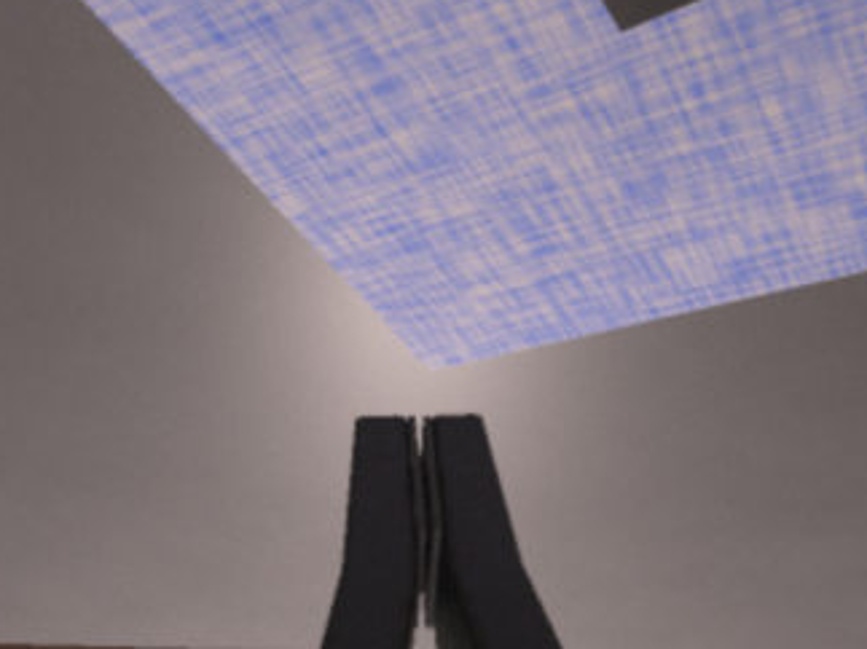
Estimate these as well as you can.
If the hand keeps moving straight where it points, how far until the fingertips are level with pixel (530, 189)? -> 0.151 meters
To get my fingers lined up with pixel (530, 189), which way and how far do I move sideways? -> right: 0.049 meters
